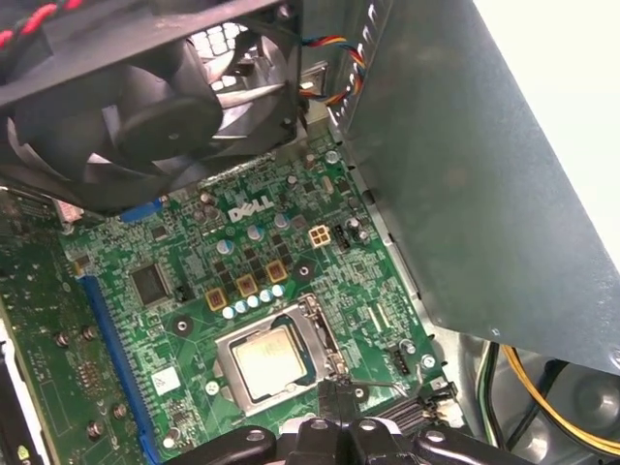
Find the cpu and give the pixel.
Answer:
(263, 357)
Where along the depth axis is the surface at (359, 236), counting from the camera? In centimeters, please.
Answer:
21.9
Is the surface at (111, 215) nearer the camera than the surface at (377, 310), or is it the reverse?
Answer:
surface at (111, 215)
